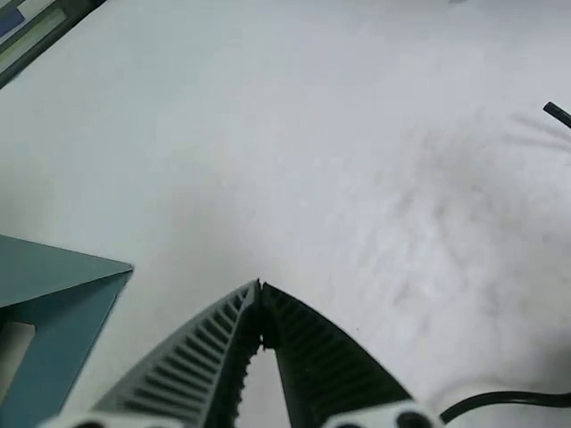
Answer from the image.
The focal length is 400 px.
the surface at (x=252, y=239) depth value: 23.8 centimeters
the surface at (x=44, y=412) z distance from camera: 21.7 centimeters
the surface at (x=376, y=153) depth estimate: 25.1 centimeters
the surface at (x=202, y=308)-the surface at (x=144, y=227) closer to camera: the surface at (x=202, y=308)
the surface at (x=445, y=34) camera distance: 29.6 centimeters
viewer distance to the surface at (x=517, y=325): 18.5 centimeters
